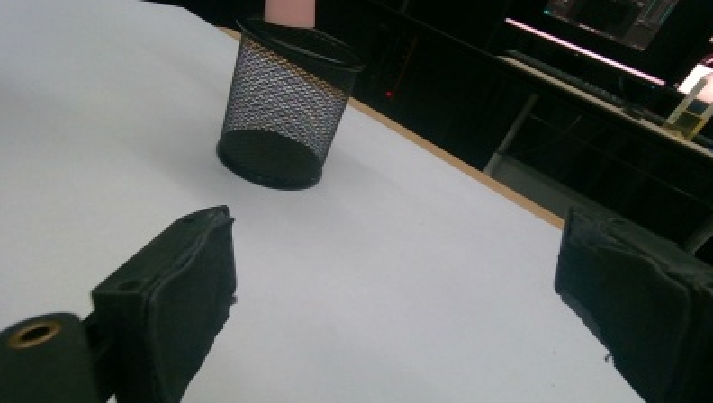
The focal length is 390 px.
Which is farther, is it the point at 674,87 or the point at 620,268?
the point at 674,87

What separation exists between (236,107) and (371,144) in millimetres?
181

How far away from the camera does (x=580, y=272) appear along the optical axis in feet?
0.270

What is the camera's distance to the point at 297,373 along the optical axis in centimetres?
16.7

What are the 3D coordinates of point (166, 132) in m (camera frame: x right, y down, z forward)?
(-0.141, -0.051, 0.291)

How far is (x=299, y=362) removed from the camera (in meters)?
0.171

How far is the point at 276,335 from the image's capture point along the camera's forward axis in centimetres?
17.9

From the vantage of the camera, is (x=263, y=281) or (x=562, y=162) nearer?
(x=263, y=281)

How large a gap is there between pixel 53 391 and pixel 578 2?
1.711m

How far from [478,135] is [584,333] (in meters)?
1.523

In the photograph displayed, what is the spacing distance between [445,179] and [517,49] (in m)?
1.339

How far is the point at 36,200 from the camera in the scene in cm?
19.4

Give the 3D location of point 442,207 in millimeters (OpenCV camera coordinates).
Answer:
(77, 6, 351)

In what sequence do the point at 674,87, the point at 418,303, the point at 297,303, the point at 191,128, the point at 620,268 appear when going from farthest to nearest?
the point at 674,87 > the point at 191,128 > the point at 418,303 > the point at 297,303 > the point at 620,268

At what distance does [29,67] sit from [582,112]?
1.094 metres

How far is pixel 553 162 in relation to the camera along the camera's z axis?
5.320 ft

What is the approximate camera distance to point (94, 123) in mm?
267

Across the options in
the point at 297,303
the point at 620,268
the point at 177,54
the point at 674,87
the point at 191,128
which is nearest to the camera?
the point at 620,268

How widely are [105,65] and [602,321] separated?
15.98 inches

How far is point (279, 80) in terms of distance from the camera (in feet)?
0.792

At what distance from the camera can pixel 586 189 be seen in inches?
62.73

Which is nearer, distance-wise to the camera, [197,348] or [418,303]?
[197,348]

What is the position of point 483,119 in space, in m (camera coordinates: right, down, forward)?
(0.543, -0.351, 1.664)
